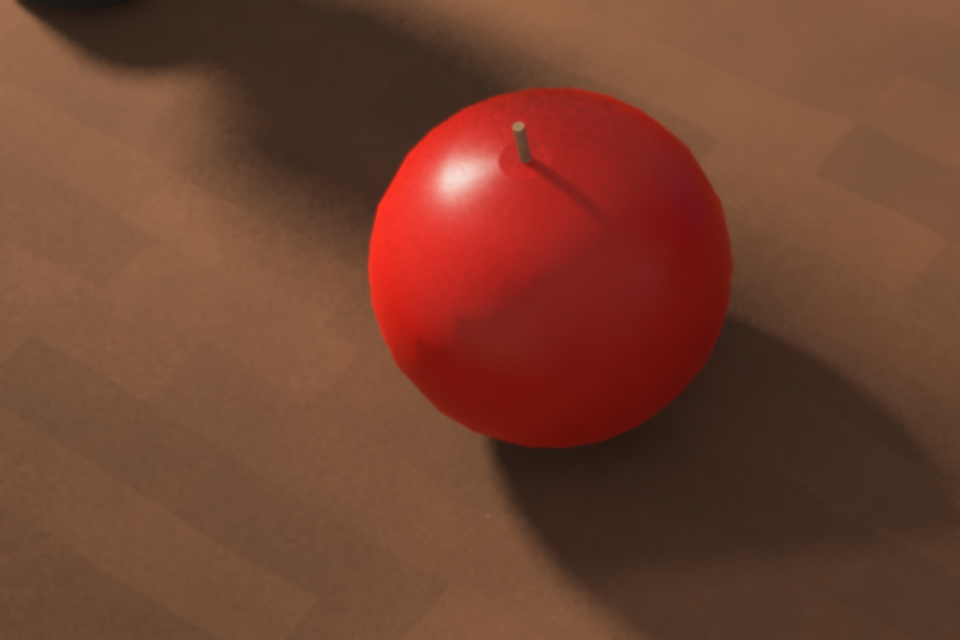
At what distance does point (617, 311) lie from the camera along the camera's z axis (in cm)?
48.4

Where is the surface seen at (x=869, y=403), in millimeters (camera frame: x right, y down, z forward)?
(88, 19, 529)

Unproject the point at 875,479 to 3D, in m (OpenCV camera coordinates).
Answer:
(0.087, 0.035, 0.517)

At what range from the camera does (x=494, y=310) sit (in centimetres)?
48.4

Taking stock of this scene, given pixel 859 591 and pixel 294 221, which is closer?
pixel 859 591

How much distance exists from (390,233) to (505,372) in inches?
1.59

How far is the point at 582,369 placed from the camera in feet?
1.600

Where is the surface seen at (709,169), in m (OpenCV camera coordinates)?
(0.057, -0.037, 0.578)

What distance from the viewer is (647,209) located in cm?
48.8

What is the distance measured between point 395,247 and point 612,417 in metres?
0.059

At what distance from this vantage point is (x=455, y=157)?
0.498 meters

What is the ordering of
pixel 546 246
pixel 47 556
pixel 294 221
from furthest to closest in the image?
pixel 294 221 → pixel 47 556 → pixel 546 246

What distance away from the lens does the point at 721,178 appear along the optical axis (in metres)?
0.576

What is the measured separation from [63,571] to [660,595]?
0.452ft

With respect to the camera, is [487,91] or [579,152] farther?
[487,91]

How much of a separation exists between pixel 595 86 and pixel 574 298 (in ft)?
0.434

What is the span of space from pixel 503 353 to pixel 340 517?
7.1 cm

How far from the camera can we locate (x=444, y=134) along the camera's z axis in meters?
0.507

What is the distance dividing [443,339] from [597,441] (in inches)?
1.87

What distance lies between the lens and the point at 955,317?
540mm

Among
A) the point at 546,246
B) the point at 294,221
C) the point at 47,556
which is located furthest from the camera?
the point at 294,221

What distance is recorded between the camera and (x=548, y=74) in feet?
1.990
